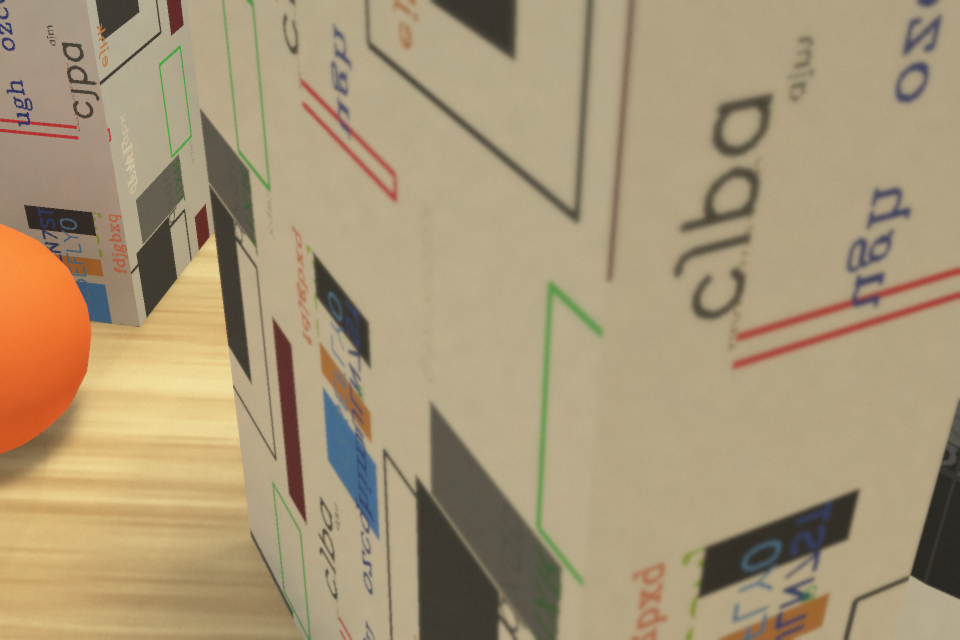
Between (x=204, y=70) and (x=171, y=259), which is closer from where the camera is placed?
(x=204, y=70)

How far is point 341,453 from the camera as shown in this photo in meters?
0.237

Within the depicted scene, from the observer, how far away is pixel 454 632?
0.659 ft

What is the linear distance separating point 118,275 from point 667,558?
0.306 meters

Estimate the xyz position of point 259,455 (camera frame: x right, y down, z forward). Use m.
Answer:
(-0.055, 0.034, 0.307)

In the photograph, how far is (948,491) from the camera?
26.3cm

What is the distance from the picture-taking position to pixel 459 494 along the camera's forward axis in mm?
183

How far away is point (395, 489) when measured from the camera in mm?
211

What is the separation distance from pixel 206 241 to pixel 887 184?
376mm

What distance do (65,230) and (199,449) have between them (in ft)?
0.314

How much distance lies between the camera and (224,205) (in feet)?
0.903

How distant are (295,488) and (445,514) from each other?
3.79 inches

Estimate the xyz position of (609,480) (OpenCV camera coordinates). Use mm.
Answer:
(15, 19, 144)

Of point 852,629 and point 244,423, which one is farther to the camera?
point 244,423

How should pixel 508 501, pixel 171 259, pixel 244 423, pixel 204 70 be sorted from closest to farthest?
1. pixel 508 501
2. pixel 204 70
3. pixel 244 423
4. pixel 171 259

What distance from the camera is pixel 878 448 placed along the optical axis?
6.54 inches

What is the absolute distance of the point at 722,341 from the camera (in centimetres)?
14.1

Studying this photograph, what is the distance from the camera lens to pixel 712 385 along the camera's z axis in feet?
0.471

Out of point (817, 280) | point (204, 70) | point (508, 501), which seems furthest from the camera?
point (204, 70)

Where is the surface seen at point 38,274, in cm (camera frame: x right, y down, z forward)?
(-12.5, -1.3, 35.2)

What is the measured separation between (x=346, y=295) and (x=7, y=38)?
8.87 inches

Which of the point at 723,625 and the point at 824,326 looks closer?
the point at 824,326

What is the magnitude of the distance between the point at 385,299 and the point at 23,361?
187mm
